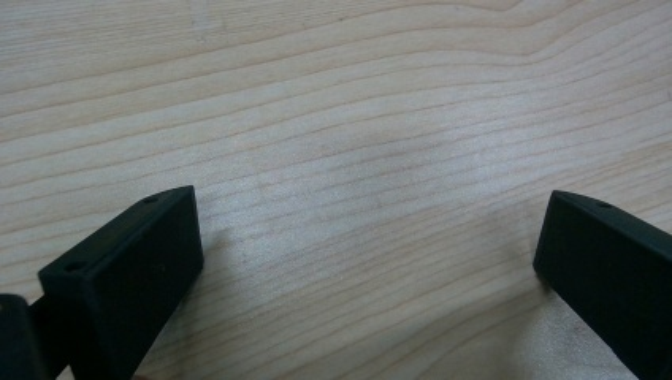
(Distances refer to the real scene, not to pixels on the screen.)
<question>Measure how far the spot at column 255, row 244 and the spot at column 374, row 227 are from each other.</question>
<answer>3.5 cm</answer>
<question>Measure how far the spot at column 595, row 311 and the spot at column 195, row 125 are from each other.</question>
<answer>11.9 cm</answer>
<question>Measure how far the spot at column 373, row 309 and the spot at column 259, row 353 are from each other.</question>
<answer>3.1 cm</answer>
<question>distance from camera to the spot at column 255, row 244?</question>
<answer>9.9 cm</answer>
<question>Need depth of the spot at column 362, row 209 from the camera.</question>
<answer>10.3 cm</answer>
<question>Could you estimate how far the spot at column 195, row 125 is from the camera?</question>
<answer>11.5 cm</answer>
